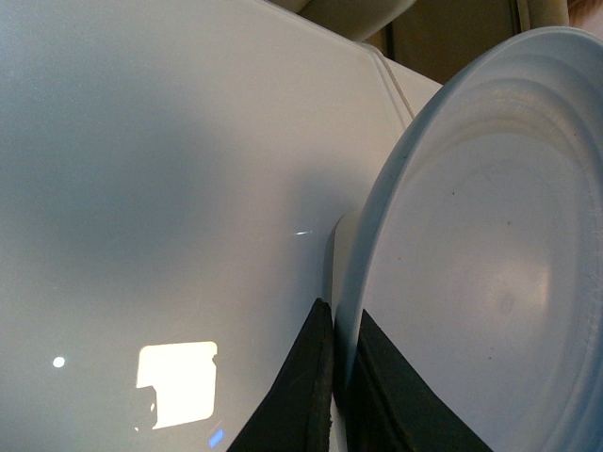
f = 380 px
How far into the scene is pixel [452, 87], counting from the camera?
8.9 cm
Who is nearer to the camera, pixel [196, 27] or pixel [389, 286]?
pixel [389, 286]
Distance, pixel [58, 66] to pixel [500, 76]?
36.1 cm
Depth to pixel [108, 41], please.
35.7 cm
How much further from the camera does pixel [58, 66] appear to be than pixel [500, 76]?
20.8 cm
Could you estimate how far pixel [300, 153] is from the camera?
46.8 cm
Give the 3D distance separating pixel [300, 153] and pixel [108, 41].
23.0 cm
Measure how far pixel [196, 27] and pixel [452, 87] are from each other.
40.5 cm
